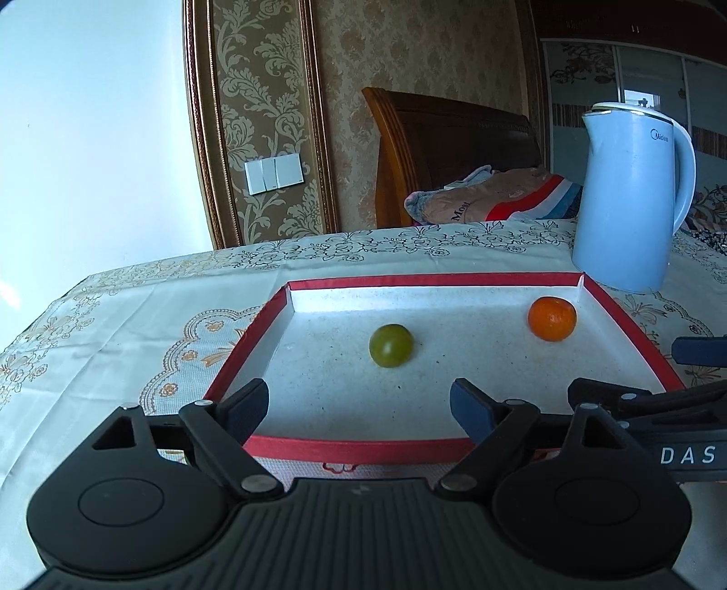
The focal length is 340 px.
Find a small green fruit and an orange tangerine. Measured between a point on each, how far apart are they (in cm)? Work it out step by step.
Small green fruit: at (391, 345), depth ≈ 24.6 cm
Orange tangerine: at (552, 319), depth ≈ 24.7 cm
Gap in the image plane ≈ 13.6 cm
Depth gap = 24.7 − 24.6 = 0.1 cm
Straight-line distance = √(gap in the image plane² + depth gap²) = √(13.6² + 0.1²) = 13.6 cm
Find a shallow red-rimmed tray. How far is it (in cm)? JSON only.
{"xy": [355, 447], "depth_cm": 16.7}
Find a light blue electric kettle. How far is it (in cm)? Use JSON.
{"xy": [632, 200], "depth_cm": 28.9}
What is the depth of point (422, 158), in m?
1.17
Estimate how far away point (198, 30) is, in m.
0.56
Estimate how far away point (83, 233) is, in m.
0.60
